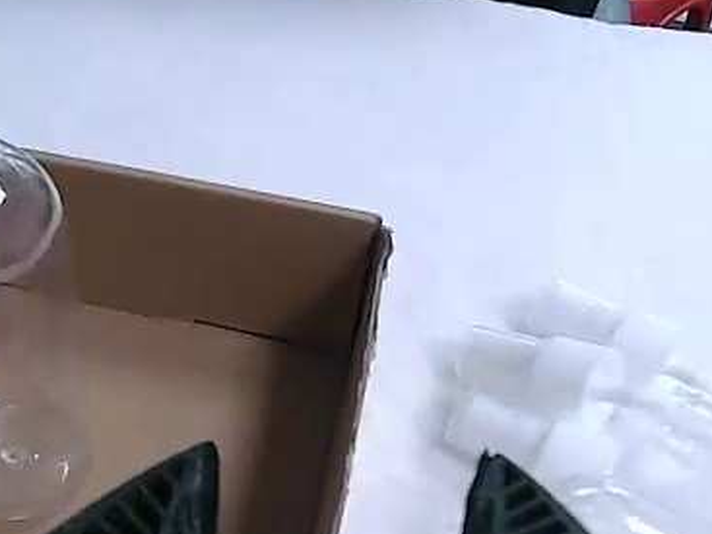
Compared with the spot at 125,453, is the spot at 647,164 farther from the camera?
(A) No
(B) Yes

(B) Yes

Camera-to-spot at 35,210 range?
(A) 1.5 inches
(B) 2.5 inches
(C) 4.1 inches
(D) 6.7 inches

(D) 6.7 inches

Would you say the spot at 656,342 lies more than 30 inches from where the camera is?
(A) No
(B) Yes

(A) No

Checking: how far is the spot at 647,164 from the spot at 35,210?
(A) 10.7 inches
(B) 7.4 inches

(A) 10.7 inches

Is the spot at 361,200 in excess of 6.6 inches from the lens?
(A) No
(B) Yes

(B) Yes

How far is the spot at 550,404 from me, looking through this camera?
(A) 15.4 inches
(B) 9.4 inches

(B) 9.4 inches

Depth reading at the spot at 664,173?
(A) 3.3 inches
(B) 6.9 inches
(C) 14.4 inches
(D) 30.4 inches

(C) 14.4 inches

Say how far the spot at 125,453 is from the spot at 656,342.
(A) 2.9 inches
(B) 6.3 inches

(B) 6.3 inches

